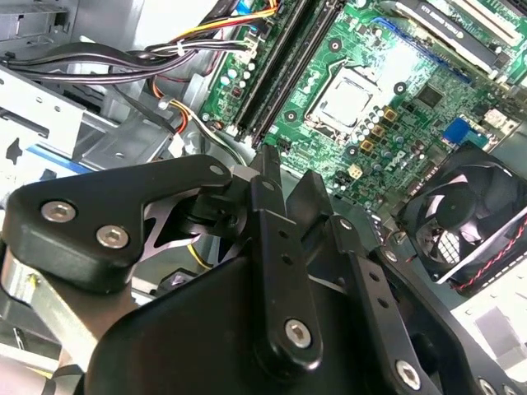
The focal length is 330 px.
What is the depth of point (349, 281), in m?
0.094
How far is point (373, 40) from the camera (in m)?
0.287
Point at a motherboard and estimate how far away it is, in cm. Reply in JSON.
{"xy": [366, 90], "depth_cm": 30.5}
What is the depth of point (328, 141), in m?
0.338
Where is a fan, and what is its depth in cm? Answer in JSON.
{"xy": [473, 197], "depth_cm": 25.2}
